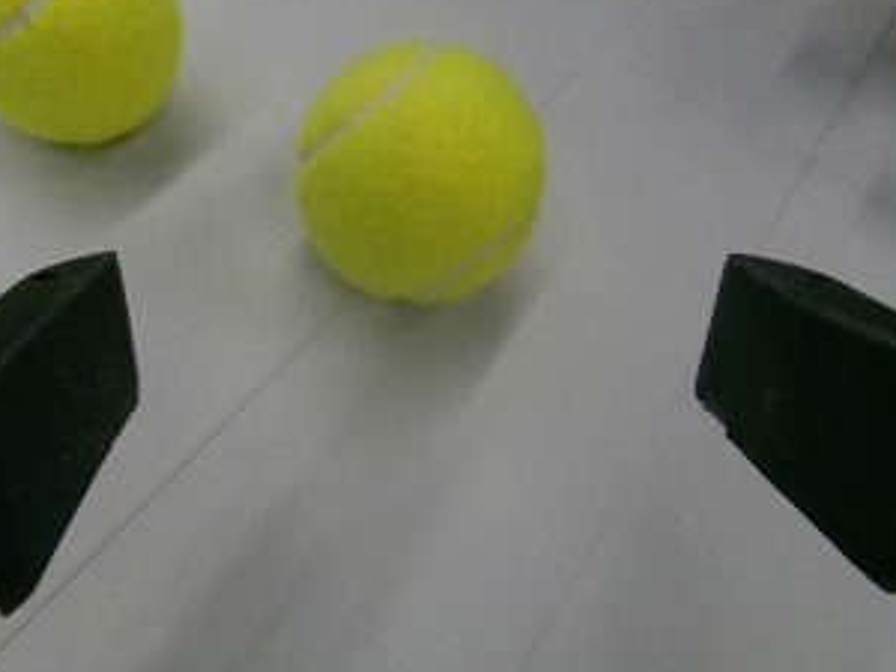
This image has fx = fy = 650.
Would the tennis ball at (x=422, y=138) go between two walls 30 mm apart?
no
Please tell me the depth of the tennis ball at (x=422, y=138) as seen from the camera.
142 mm, roughly.
